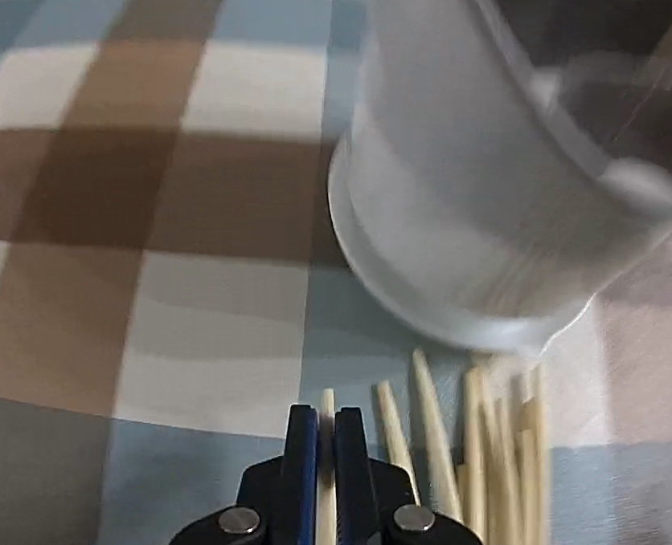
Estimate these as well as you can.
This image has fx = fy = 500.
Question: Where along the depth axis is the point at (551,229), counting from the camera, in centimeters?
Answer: 11.0 centimeters.

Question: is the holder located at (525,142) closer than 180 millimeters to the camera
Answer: Yep.

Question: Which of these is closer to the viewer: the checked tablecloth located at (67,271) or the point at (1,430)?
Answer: The point at (1,430).

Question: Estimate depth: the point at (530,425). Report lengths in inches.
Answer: 6.8 inches.

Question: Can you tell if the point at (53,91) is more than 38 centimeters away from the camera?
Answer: Nope.

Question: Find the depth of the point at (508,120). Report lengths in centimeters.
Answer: 9.0 centimeters.

